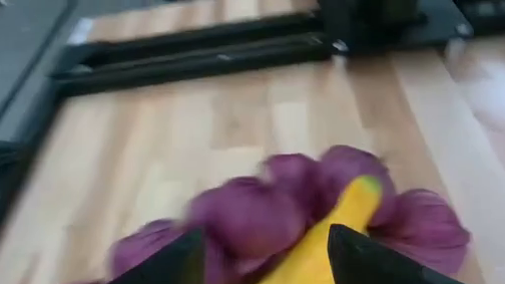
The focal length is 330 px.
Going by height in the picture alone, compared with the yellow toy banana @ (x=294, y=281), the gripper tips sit higher.
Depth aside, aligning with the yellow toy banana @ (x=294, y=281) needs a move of 2.0 cm right and 5.2 cm down.
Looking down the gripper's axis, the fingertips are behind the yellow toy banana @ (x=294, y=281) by 4.8 cm.
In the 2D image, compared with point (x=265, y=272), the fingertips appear higher.
